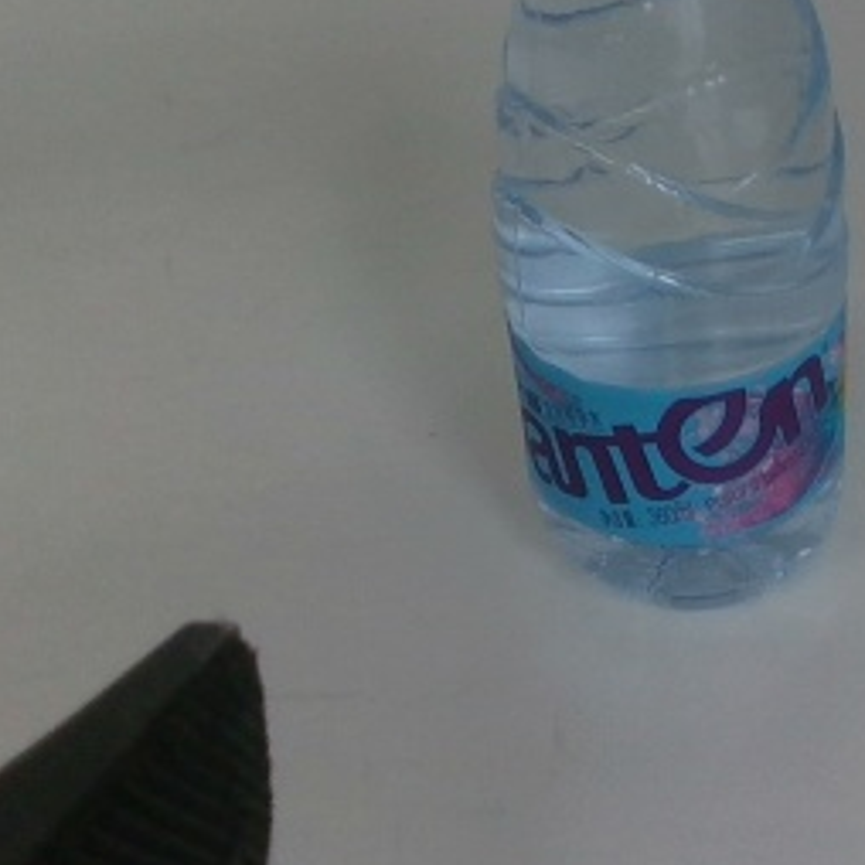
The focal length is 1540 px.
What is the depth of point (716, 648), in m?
0.312
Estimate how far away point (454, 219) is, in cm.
44.8
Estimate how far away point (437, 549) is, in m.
0.339
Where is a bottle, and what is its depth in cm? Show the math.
Location: (669, 219)
Endpoints: (502, 156), (842, 156)
Span in the image = 842 − 502 = 340 px
Actual span ≈ 6.1 cm
Distance from the camera = focal length × actual span ÷ span in the image = 1540 × 6.1 ÷ 340 = 27.6 cm
